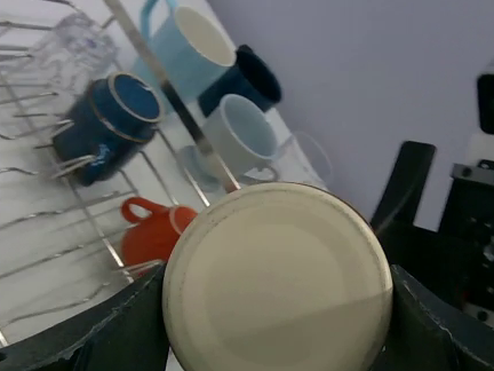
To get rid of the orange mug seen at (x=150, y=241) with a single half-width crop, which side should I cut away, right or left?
left

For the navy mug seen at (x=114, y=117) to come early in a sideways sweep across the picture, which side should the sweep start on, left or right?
left

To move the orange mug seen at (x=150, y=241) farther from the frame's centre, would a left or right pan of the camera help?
right

